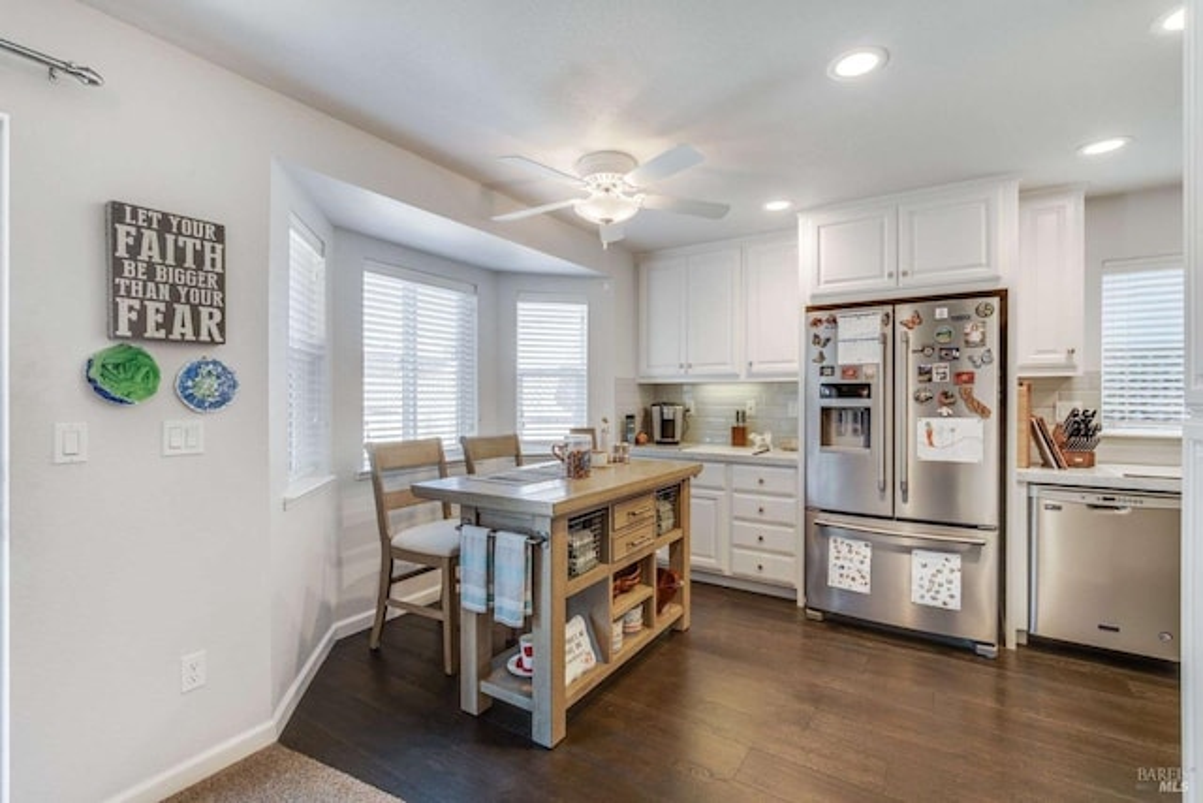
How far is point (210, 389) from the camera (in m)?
1.905
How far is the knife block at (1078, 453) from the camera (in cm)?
297.1
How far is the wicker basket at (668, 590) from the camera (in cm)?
307.2
